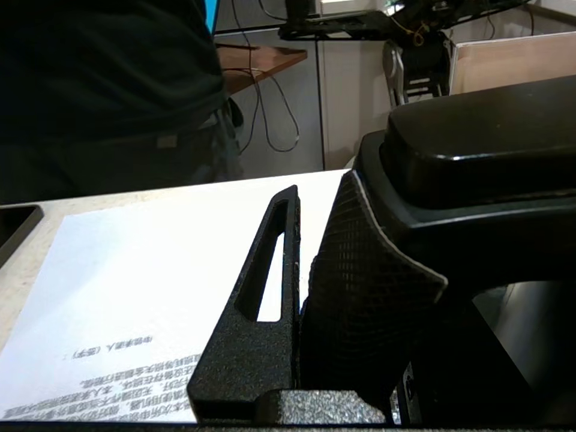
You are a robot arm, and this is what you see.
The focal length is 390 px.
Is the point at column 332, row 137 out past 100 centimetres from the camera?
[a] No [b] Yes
[b] Yes
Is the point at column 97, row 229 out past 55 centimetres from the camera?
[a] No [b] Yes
[a] No
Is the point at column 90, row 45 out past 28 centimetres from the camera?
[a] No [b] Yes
[b] Yes
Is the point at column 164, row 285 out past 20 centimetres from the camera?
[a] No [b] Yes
[b] Yes
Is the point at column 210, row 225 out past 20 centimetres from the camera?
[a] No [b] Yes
[b] Yes
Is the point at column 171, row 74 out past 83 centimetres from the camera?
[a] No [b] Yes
[a] No
